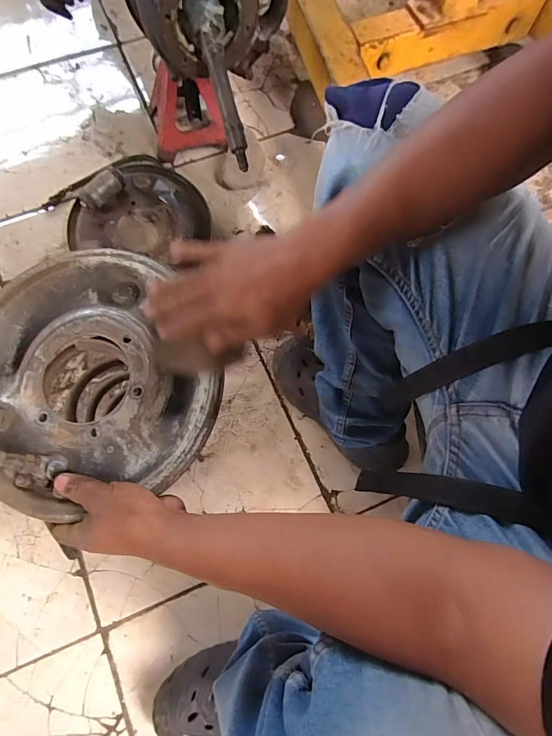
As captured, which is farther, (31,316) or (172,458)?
(31,316)

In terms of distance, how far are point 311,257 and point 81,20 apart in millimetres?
1133

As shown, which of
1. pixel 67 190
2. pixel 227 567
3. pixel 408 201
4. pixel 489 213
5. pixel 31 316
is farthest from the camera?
pixel 67 190

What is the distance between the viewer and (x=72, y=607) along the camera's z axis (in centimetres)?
56.4

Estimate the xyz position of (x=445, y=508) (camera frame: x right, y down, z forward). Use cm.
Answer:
(14.4, 12.2, 33.1)

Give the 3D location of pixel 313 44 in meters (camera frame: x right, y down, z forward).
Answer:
(0.068, -0.593, 0.807)

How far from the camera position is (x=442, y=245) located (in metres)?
0.384

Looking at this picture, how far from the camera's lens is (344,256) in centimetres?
34.4

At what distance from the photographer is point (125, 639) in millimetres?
556

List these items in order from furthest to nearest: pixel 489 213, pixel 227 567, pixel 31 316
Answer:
pixel 31 316
pixel 489 213
pixel 227 567

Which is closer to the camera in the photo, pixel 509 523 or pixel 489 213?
pixel 509 523

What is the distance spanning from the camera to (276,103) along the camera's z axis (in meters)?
0.982

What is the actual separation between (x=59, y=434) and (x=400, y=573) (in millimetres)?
328

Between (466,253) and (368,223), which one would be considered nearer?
(368,223)

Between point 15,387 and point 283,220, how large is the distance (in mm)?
632

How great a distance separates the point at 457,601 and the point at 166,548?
20.8cm

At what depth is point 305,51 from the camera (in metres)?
0.816

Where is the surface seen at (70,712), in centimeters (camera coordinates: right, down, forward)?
(-30.1, 50.7, 51.4)

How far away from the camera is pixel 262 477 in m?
0.661

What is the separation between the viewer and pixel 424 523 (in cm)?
33.7

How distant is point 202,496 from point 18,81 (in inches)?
41.24

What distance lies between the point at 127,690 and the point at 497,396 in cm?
64.1

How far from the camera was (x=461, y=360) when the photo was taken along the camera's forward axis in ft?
1.223
